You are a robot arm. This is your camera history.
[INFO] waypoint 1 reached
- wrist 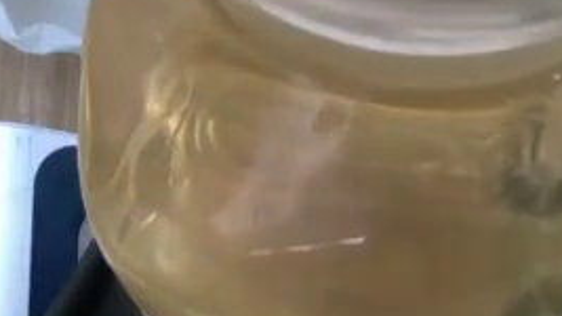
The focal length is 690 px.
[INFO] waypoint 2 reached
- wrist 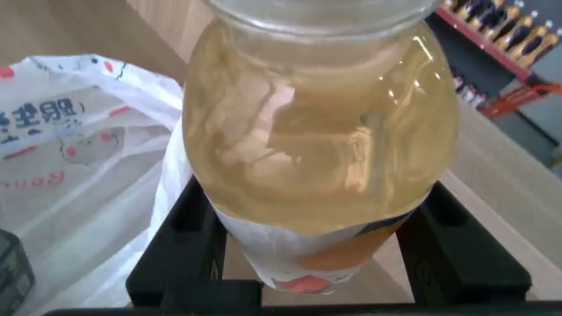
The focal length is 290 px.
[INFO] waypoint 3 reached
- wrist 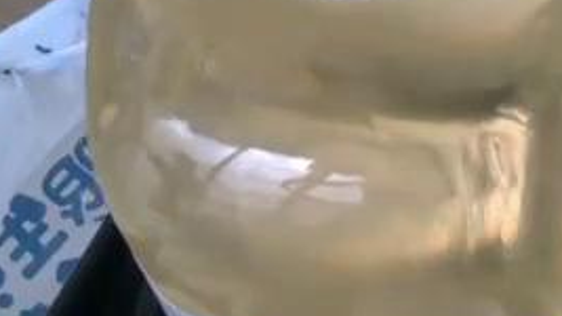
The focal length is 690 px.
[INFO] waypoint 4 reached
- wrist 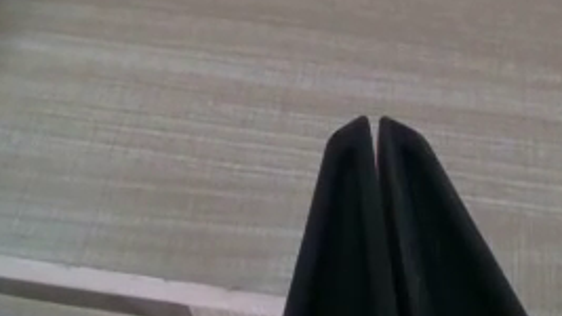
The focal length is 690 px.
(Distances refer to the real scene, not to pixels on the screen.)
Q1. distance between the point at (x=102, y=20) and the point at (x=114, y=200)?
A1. 0.121 m

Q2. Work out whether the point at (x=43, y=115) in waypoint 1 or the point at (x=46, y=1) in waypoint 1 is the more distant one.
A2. the point at (x=43, y=115) in waypoint 1

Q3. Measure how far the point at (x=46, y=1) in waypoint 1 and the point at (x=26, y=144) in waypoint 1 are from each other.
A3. 0.053 m

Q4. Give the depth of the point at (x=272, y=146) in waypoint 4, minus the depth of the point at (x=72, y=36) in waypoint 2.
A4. -0.108 m

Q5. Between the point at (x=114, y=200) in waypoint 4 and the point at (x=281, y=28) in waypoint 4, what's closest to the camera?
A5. the point at (x=114, y=200) in waypoint 4

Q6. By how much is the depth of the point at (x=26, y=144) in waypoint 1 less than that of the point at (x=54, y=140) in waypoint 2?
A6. 0.164 m

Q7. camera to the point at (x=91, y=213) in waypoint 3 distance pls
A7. 0.249 m

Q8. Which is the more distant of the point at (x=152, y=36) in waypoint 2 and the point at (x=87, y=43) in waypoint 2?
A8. the point at (x=152, y=36) in waypoint 2

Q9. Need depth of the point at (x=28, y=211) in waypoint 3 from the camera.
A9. 0.237 m

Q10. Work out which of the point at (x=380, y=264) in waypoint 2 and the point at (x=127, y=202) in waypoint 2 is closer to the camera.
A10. the point at (x=127, y=202) in waypoint 2

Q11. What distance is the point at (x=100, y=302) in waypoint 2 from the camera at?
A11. 0.241 m

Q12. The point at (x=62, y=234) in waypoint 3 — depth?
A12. 0.244 m

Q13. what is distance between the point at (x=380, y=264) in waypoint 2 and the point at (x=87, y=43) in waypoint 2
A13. 0.614 m

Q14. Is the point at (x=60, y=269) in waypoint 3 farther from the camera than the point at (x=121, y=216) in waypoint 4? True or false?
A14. false

